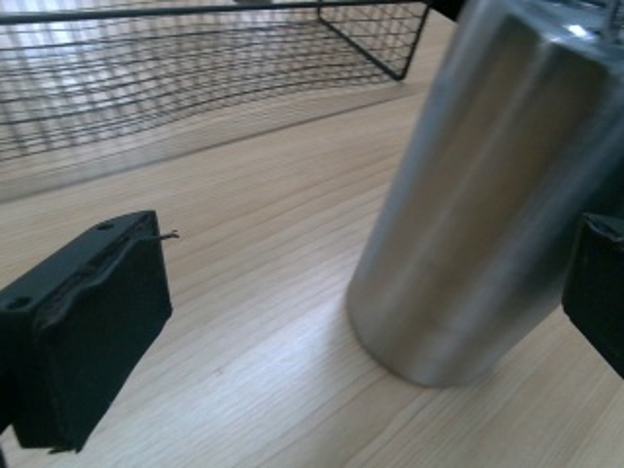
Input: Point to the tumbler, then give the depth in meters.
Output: [531, 184], 0.128 meters
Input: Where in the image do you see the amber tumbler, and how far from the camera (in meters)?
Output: This image doesn't seem to have an amber tumbler in it.
